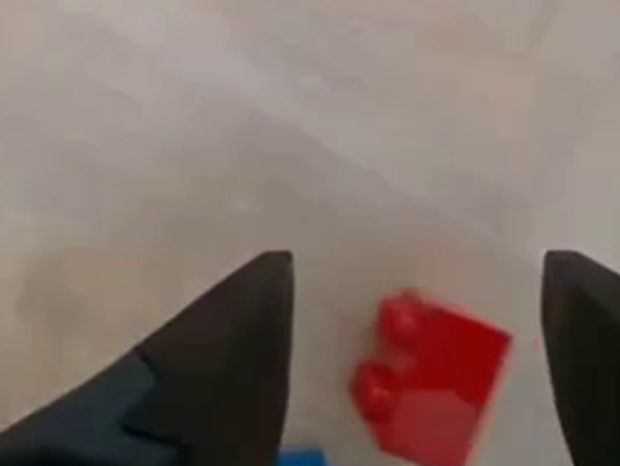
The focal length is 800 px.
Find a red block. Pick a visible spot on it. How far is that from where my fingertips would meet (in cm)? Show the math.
Where the fingertips would meet: pixel (420, 280), depth ~ 10.9 cm
Red block: pixel (430, 381), depth ~ 17.7 cm
Forward = object depth - fingertip depth = 17.7 - 10.9 = 6.8 cm
Right of the fingertips ~ 0.9 cm
Down from the fingertips ~ 3.4 cm
Distance = sqrt(forward**2 + right**2 + down**2) = sqrt(6.8**2 + 0.9**2 + 3.4**2) = 7.7 cm
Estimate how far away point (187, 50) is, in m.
0.190
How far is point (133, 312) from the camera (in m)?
0.186
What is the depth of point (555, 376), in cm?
10.0
